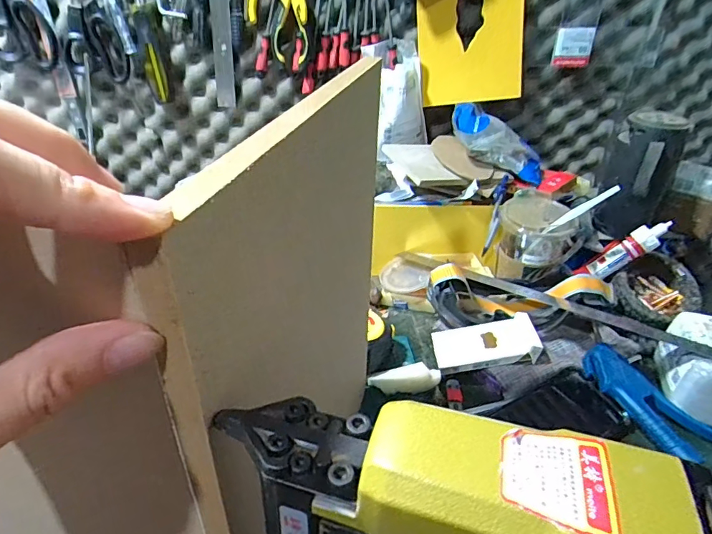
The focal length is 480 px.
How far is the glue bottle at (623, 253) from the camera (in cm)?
60.3
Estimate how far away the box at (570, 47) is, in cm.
67.0
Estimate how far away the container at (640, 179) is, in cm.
58.1
